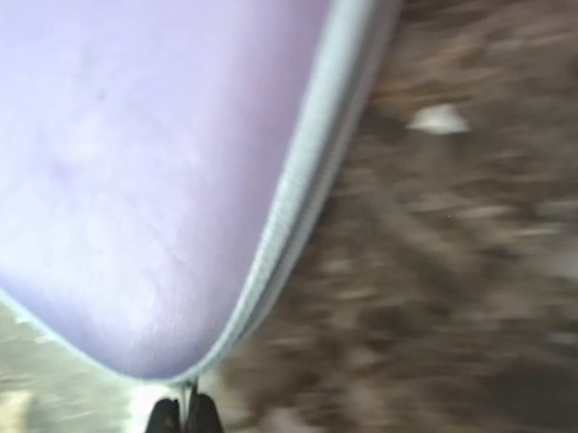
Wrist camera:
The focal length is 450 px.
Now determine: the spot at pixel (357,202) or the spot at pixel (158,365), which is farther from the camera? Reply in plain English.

The spot at pixel (357,202).

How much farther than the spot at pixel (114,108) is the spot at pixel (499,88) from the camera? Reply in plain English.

Estimated 3.0 cm.

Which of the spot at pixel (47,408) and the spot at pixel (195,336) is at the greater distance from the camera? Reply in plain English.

The spot at pixel (47,408) is deeper.

